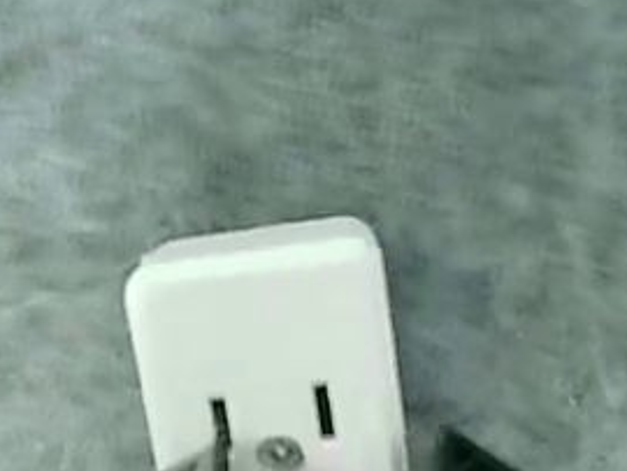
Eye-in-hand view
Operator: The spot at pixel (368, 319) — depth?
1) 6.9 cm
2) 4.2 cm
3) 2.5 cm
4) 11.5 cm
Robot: 4
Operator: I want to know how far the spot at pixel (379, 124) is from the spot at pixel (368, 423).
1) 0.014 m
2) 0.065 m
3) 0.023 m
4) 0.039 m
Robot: 4
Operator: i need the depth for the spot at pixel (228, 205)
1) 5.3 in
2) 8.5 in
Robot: 1
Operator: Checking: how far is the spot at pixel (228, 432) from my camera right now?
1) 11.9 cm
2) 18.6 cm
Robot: 1
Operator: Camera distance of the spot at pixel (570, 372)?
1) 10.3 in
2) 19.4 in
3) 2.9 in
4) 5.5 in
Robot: 4
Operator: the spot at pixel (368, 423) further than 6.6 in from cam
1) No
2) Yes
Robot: 1
